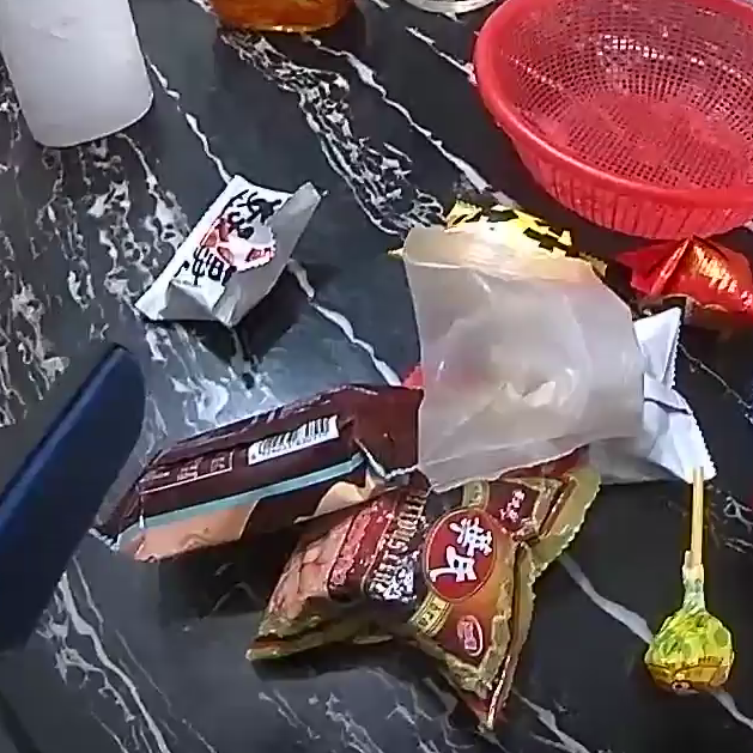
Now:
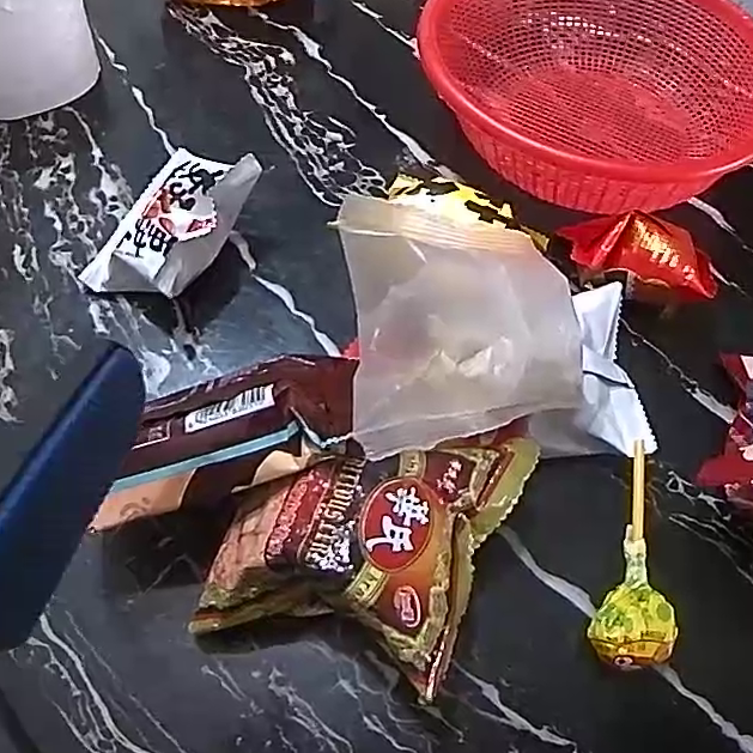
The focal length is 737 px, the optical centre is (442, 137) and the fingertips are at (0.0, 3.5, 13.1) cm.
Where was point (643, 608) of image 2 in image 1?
[701, 633]
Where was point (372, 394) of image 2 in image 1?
[437, 426]
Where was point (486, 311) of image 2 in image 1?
[549, 341]
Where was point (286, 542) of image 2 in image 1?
[349, 573]
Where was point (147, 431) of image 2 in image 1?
[209, 462]
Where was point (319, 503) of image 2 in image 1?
[382, 534]
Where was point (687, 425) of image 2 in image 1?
[745, 450]
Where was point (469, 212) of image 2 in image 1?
[529, 240]
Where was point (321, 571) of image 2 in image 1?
[384, 601]
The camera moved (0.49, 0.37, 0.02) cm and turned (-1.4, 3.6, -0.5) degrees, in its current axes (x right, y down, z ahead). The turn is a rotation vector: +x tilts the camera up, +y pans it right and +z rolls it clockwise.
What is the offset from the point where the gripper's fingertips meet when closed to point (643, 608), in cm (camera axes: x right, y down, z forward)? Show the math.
In image 1: (701, 633)
Lens distortion: too large to triangulate
Estimated depth ≈ 17.9 cm
Right of the camera ≈ 5.9 cm
Down from the camera ≈ 13.9 cm
From the fingertips = (right, down, depth) − fingertips = (5.9, 13.9, 17.9) − (0.0, 3.5, 13.1) = (5.9, 10.4, 4.8) cm
Would the fingertips close on that exact spot? no
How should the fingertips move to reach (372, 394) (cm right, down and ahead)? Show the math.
In image 1: (437, 426)
Lens distortion: too large to triangulate
Estimated depth ≈ 18.2 cm
Right of the camera ≈ -1.8 cm
Down from the camera ≈ 6.6 cm
From the fingertips = (right, down, depth) − fingertips = (-1.8, 6.6, 18.2) − (0.0, 3.5, 13.1) = (-1.8, 3.1, 5.1) cm
Would the fingertips close on that exact spot? no
